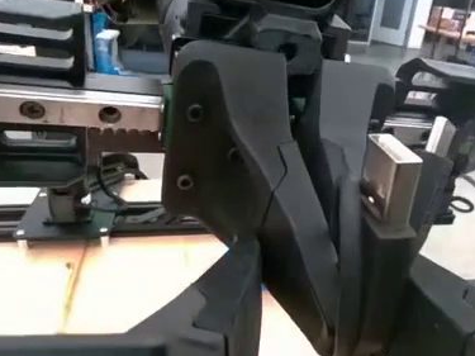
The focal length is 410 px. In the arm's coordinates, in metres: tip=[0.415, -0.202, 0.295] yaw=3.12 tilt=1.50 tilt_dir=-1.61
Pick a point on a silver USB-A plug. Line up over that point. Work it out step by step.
Silver USB-A plug: at (394, 180)
Spot straight below the gripper: (321, 256)
Error right in the image ≈ 0.008 m
Error up in the image ≈ -0.017 m (measured in the arm's xy plane; from this camera angle, the point appears above the landing spot)
Image right, in the arm's axes = (cos(yaw), sin(yaw)) = (cos(3.12), sin(3.12)) = (-1.000, 0.022)
Image up, in the arm's axes = (-sin(yaw), cos(yaw)) = (-0.022, -1.000)
Move = error right × image right + error up × image up = 0.008 × (-1.000, 0.022) + (-0.017) × (-0.022, -1.000) = (-0.008, 0.017) m
New position = tip + move = (0.415, -0.202) + (-0.008, 0.017) = (0.407, -0.185) m
Length of the move = √((-0.008)² + 0.017²) = 0.019 m
Lined up already (within 0.02 m)? 0.019 < 0.02, so yes
